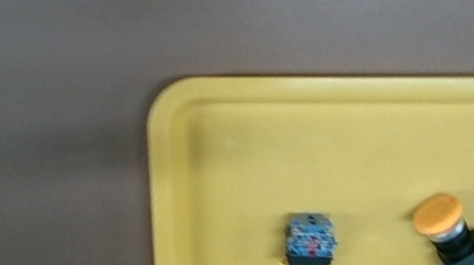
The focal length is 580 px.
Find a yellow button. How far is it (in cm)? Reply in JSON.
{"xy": [437, 216], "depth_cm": 42.2}
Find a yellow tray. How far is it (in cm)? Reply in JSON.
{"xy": [249, 153], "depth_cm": 43.5}
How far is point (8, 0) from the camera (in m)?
0.404
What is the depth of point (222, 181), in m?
0.441
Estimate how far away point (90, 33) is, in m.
0.411
